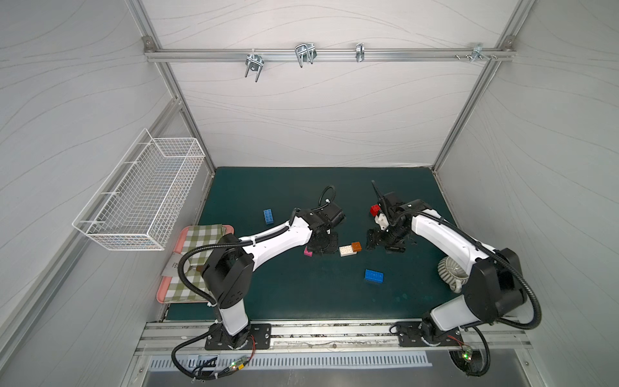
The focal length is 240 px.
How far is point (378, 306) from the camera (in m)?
0.817
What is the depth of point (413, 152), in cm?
120.1
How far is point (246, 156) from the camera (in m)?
1.202
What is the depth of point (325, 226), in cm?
62.3
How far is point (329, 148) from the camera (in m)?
1.184
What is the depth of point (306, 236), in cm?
59.0
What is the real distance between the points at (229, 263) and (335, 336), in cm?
47.6
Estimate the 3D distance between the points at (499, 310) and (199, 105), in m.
1.152
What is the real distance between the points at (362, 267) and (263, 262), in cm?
50.0
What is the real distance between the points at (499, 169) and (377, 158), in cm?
52.0
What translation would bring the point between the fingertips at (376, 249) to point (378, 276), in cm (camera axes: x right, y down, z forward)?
1.1, 10.1, 1.2
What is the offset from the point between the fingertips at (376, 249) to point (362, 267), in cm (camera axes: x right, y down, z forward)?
-4.2, 8.2, 5.3
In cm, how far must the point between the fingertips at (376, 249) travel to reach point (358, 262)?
11.0
